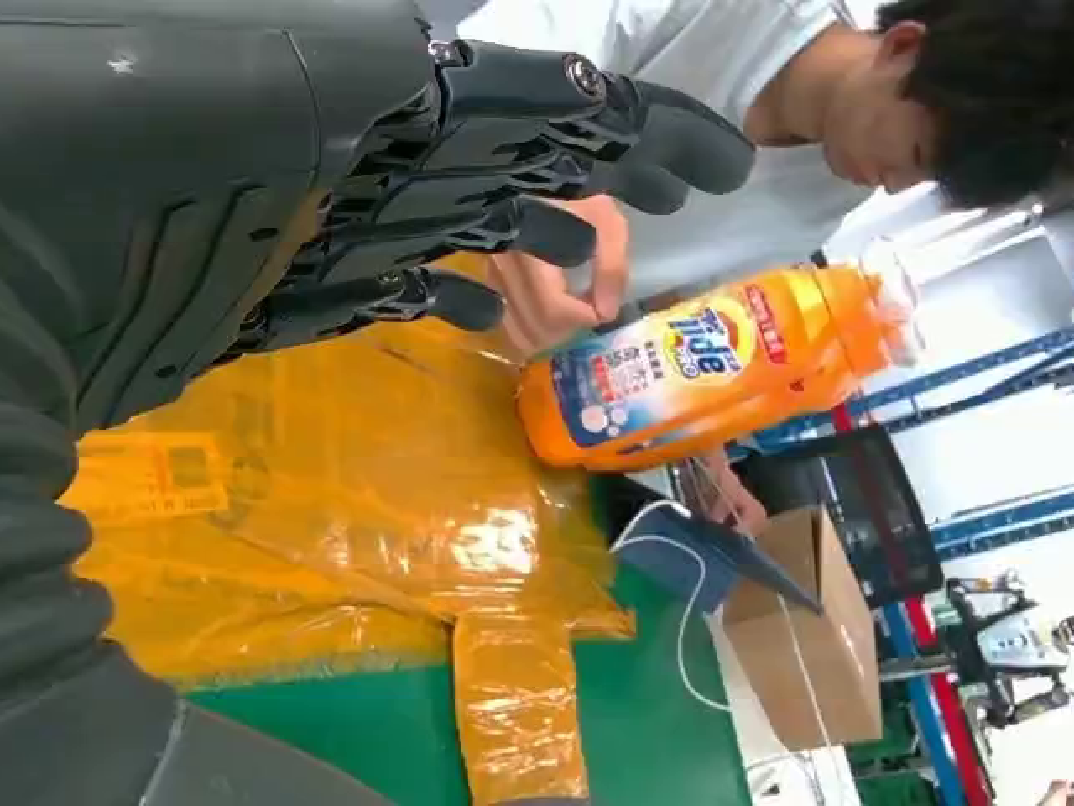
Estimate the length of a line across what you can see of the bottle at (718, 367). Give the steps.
Physical span ≈ 26.3 cm
Endpoints: (527, 434), (914, 299)
Span in pixels = √((914 - 527)² + (434 - 299)²) = 410 px
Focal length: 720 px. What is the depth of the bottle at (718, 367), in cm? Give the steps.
Distance = focal length × physical span / span in pixels = 720 × 26.3 / 410 = 46.2 cm
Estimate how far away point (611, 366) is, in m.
0.48
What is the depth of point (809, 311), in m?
0.46
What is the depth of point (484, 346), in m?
0.48
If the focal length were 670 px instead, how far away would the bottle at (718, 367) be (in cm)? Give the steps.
Distance = focal length × physical span / span in pixels = 670 × 26.3 / 410 = 43.0 cm
